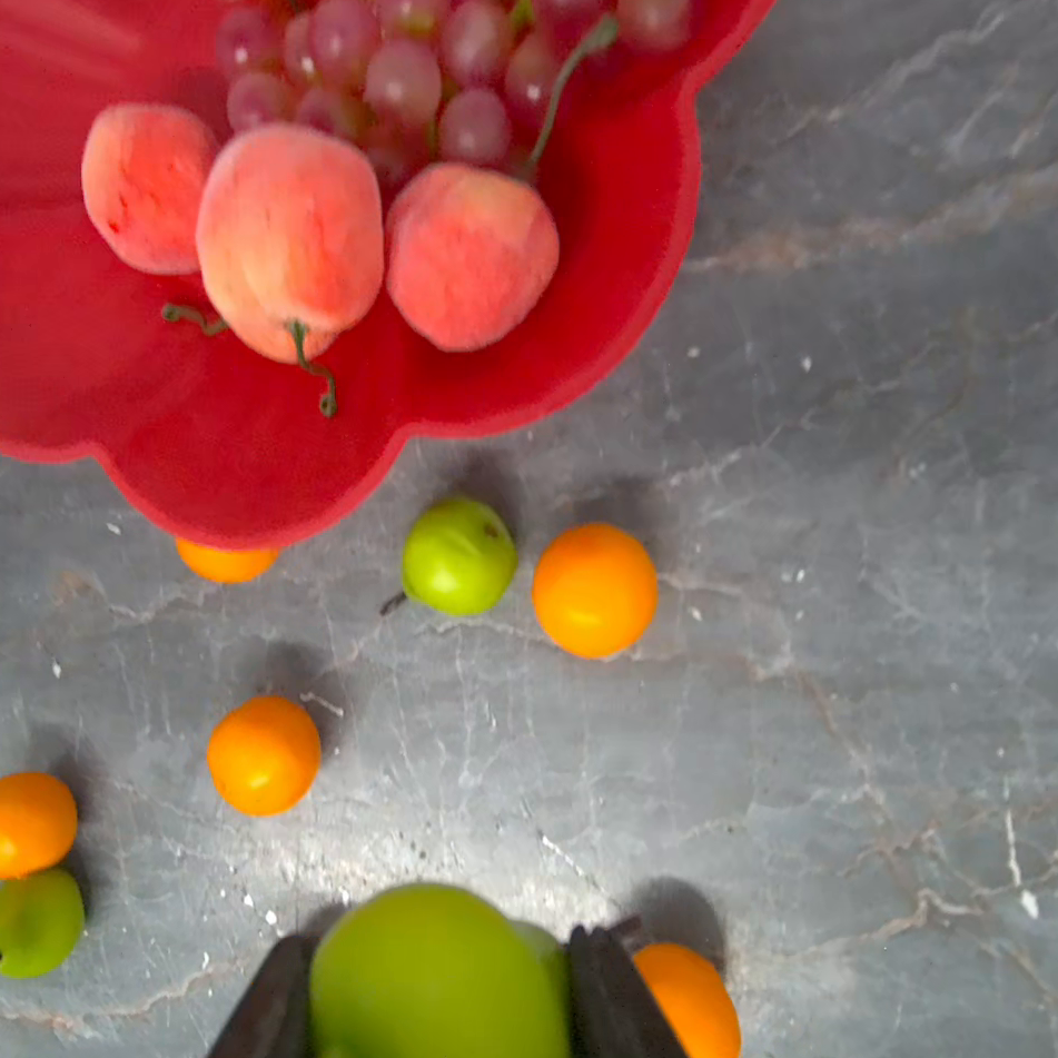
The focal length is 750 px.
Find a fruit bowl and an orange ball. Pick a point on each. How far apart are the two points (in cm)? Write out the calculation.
Fruit bowl: at (16, 10), depth ≈ 22.7 cm
Orange ball: at (594, 581), depth ≈ 18.4 cm
Difference across the image ≈ 23.2 cm
Depth difference = 22.7 − 18.4 = 4.3 cm
Distance = √(difference across the image² + depth difference²) = √(23.2² + 4.3²) = 23.6 cm
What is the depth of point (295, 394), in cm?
21.5
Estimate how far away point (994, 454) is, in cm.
18.4
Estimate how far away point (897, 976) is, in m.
0.20
